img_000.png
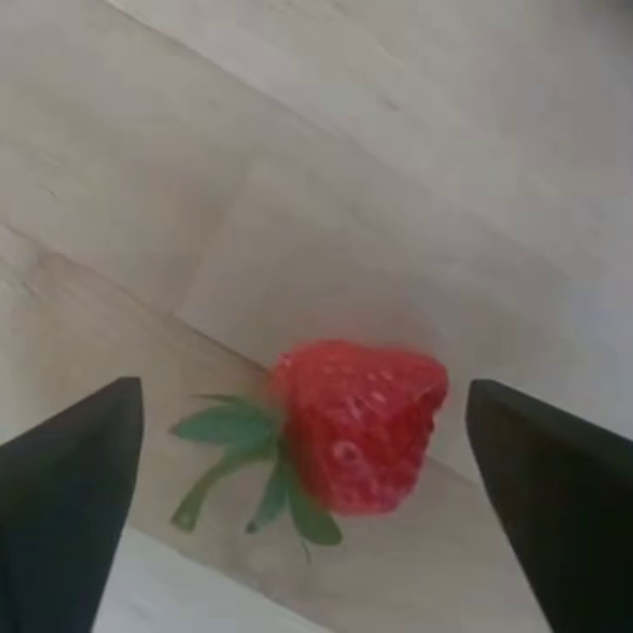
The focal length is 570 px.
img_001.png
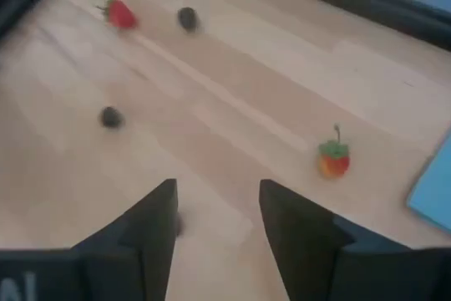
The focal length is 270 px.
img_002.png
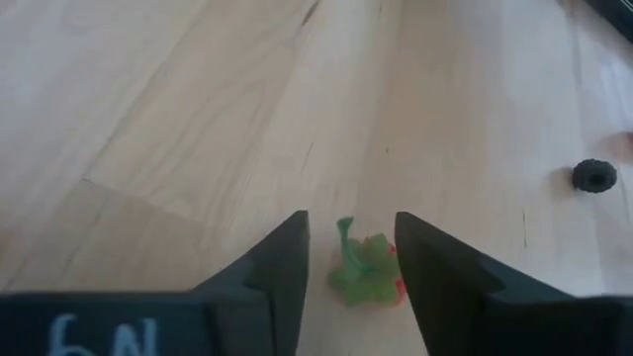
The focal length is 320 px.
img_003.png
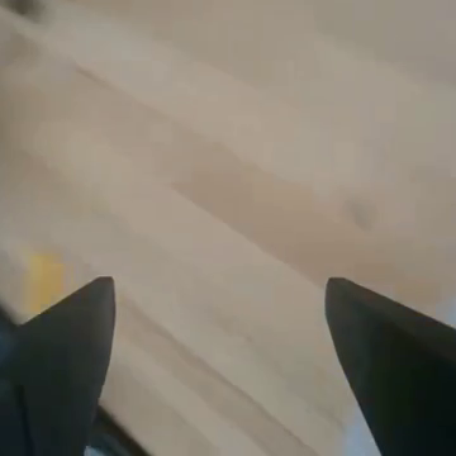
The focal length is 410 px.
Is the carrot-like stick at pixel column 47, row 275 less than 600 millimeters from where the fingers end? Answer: yes
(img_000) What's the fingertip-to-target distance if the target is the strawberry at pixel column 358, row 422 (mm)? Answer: 12
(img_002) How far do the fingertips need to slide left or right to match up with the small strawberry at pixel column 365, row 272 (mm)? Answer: 7 to the right
